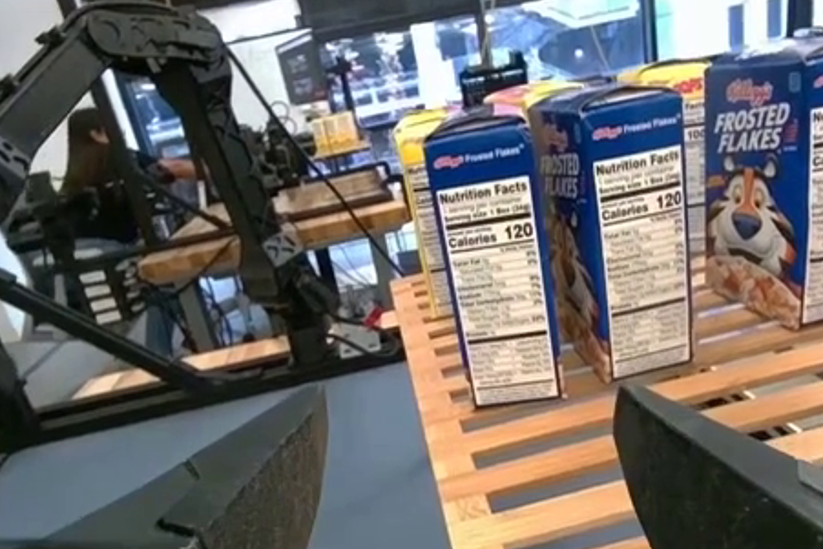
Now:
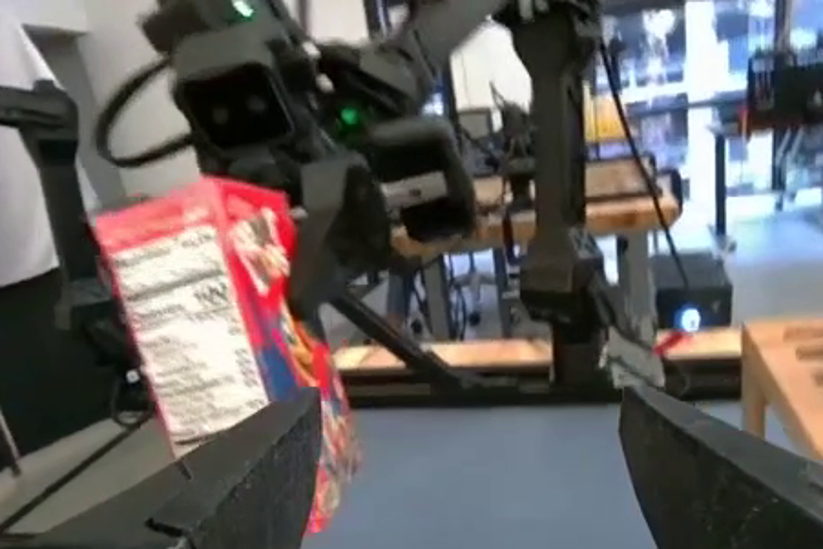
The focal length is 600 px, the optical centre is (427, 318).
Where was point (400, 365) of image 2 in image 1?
[155, 380]
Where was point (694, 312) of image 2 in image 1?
hidden
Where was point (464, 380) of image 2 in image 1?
[214, 379]
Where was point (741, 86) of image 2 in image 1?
[460, 97]
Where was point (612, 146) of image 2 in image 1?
[357, 157]
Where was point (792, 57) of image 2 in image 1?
[493, 72]
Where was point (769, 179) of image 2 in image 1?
hidden
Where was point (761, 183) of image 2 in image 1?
hidden
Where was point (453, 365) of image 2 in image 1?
[203, 369]
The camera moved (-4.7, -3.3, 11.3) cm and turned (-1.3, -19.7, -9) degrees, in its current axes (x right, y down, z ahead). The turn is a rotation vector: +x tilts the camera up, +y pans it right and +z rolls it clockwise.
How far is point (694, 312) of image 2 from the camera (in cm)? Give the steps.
Match in image 1: hidden, so can't triangulate
Depth ≈ 191.7 cm
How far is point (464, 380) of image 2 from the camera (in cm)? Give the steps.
Match in image 1: (214, 379)
Lens distortion: small
Without the rotation = (214, 379) rotated by (1.3, 19.7, 9) degrees = (423, 346)
Shift in x = 423 − 464 = -41 px
Pixels from centre = 423 − 427 = -4 px
Depth = (focal length × move right − pixels from centre × move ahead) ÷ shift = (600 × (-4.7) − (-4) × 11.3) ÷ (-41) = (-2820 − (-45.2)) ÷ (-41) = -2774.8 ÷ (-41) = 67.7 cm
